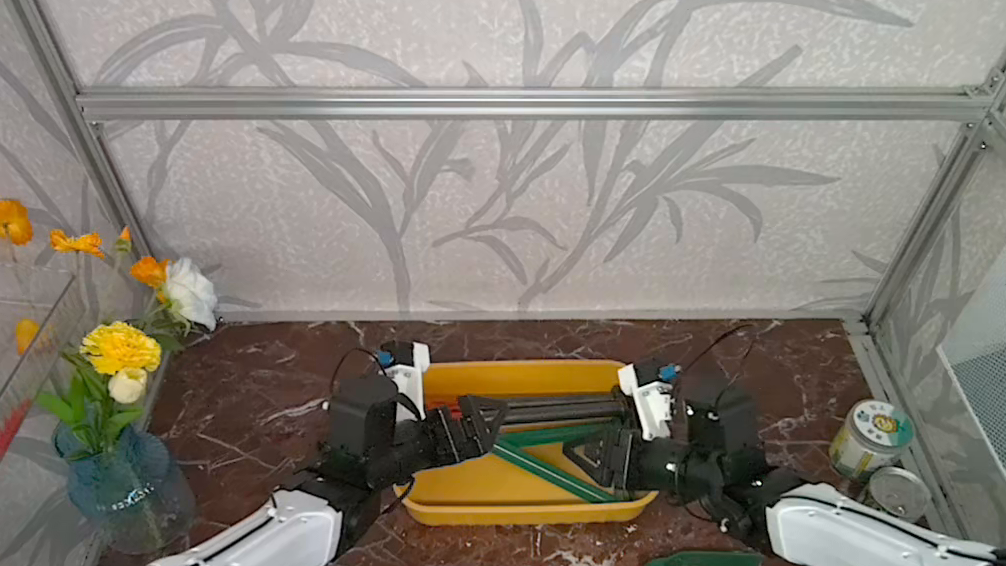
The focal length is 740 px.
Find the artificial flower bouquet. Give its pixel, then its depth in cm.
(123, 345), 77.2 cm
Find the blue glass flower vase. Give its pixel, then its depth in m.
(127, 490), 0.881 m
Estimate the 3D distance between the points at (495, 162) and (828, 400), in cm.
61.8
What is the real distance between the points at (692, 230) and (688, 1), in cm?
35.5
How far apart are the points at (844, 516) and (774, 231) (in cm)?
67.8
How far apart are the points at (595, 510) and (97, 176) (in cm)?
82.1
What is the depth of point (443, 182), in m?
1.083
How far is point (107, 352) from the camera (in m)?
0.760
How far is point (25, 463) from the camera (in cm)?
89.9
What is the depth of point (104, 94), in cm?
95.4
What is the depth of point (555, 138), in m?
1.029
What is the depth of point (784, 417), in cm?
110.4
